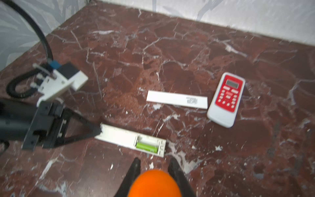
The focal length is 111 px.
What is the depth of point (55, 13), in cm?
52.1
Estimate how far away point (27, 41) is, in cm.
47.3
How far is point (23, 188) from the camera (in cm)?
22.5
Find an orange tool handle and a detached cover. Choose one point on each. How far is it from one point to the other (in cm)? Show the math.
Orange tool handle: pixel (155, 183), depth ≈ 6.4 cm
Detached cover: pixel (170, 98), depth ≈ 28.5 cm
Gap in the image plane ≈ 6.3 cm
Depth gap = 28.5 − 6.4 = 22.1 cm
Total distance = √(gap in the image plane² + depth gap²) = √(6.3² + 22.1²) = 23.0 cm
